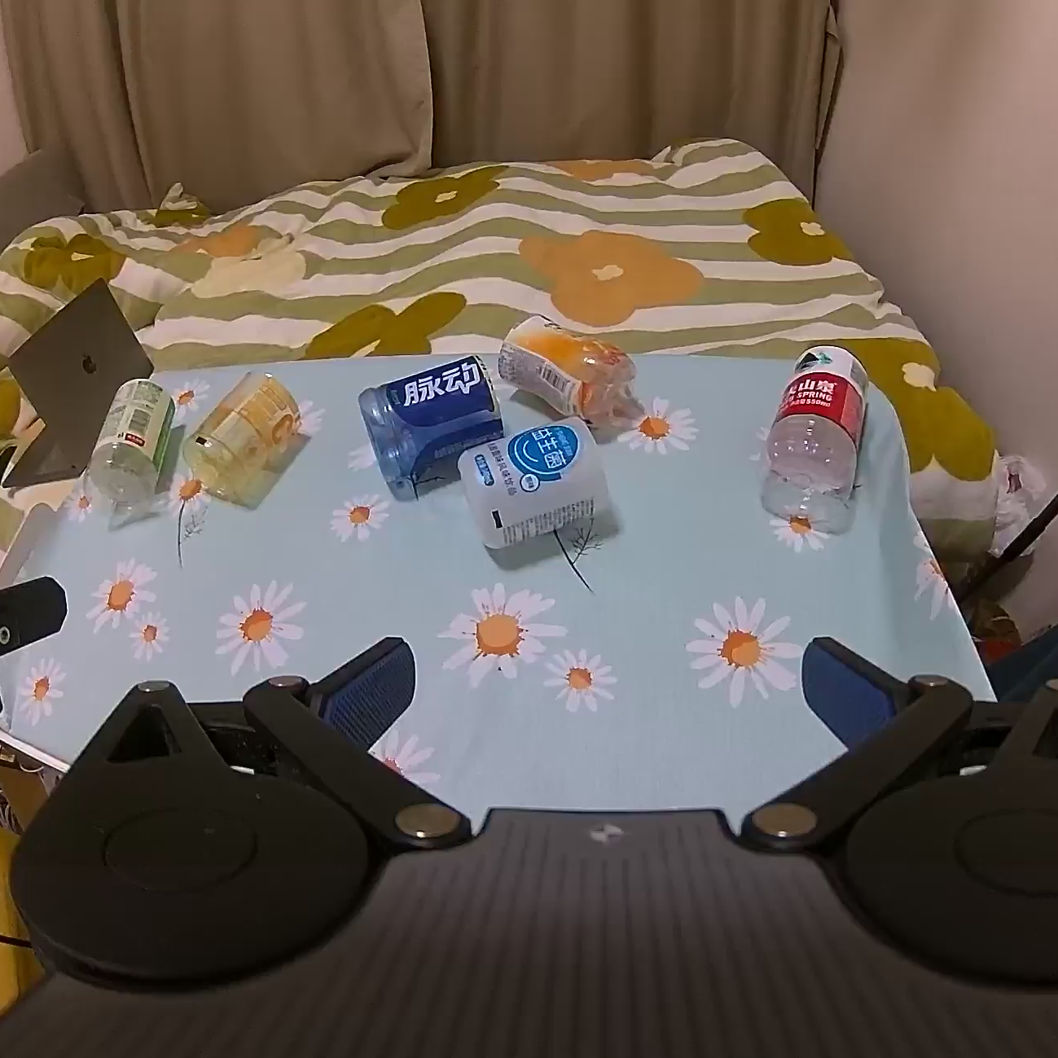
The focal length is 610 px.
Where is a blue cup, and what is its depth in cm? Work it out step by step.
Position in the image: (432, 423)
Edges: (372, 450), (498, 409)
Size in pixels = sqrt((498 - 372)**2 + (450 - 409)**2) = 133 px
Real size ~ 8.5 cm
Depth = focal length * real size / size in pixels = 610 * 8.5 / 133 = 39.0 cm
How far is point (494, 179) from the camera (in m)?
1.110
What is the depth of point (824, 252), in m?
0.948
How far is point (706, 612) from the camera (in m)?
0.341
